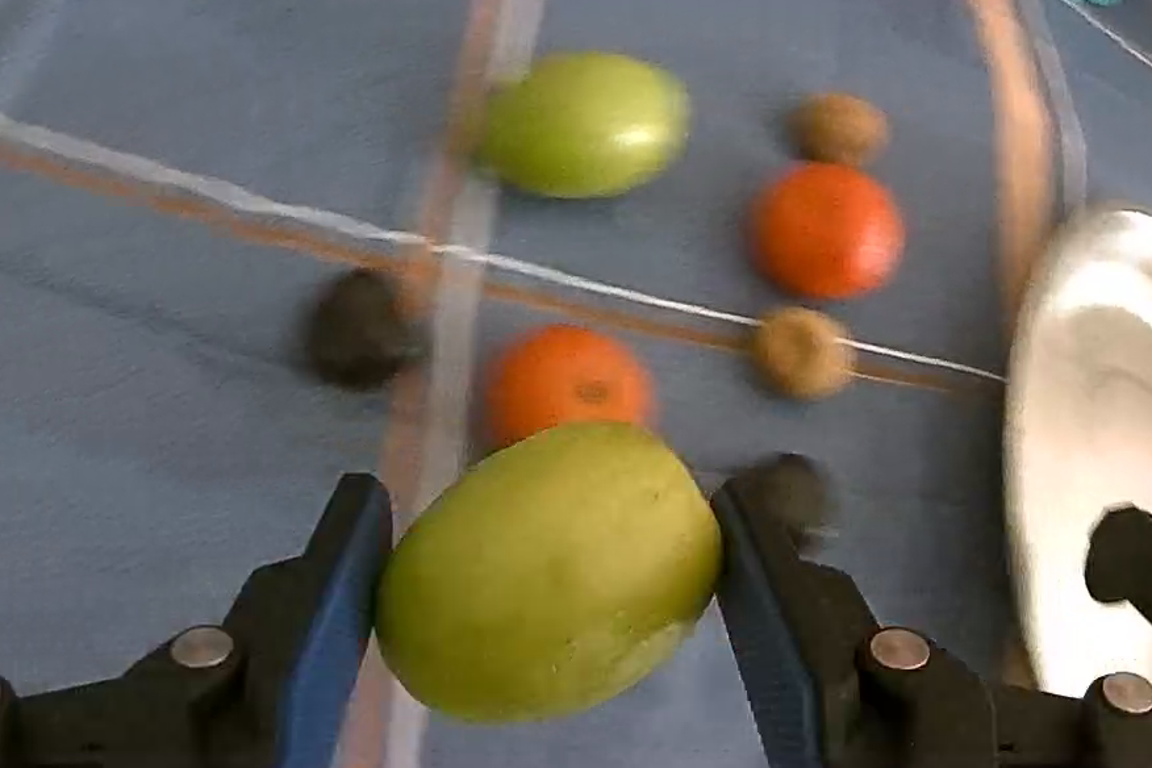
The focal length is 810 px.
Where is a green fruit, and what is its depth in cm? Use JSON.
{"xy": [543, 585], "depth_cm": 9.2}
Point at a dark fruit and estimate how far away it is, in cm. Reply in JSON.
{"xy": [362, 342], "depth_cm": 17.5}
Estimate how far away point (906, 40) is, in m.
0.275
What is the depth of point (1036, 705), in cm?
6.6
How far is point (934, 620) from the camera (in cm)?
20.3
